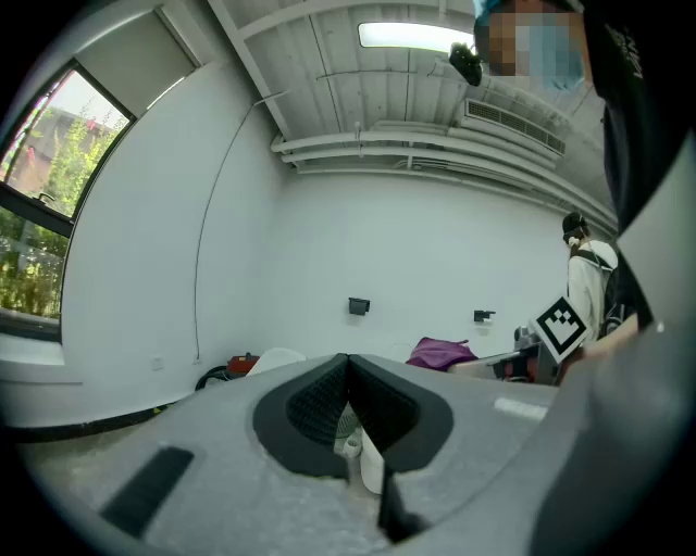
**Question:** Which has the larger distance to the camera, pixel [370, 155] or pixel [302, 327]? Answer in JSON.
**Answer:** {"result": "pixel [370, 155]"}

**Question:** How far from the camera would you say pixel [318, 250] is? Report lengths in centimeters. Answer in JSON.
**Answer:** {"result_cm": 162}

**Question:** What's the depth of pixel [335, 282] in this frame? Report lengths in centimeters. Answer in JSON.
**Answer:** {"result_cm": 152}

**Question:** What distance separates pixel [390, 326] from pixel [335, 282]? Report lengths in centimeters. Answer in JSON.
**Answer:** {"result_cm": 63}

